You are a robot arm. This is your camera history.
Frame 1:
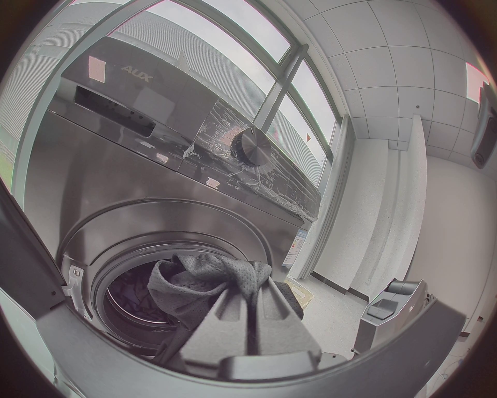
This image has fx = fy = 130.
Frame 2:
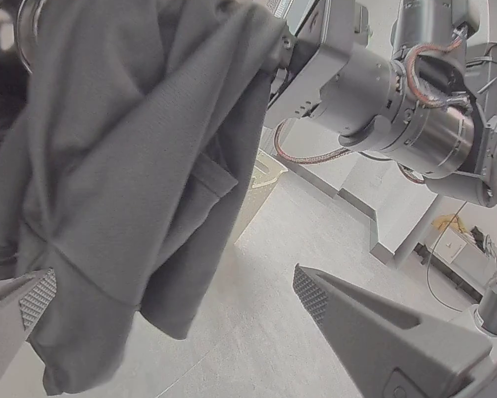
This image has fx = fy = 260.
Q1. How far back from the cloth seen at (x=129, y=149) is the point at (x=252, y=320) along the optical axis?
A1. 25.2 in.

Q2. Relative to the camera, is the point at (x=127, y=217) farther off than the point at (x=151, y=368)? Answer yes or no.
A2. No.

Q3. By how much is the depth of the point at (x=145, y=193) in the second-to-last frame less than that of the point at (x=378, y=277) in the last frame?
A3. 54.9 in.

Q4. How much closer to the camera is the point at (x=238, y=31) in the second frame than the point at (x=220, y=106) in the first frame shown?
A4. 1.9 in.

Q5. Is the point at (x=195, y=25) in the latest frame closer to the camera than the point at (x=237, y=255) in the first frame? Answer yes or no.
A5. Yes.

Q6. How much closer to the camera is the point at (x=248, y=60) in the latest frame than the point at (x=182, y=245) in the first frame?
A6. 2.1 in.

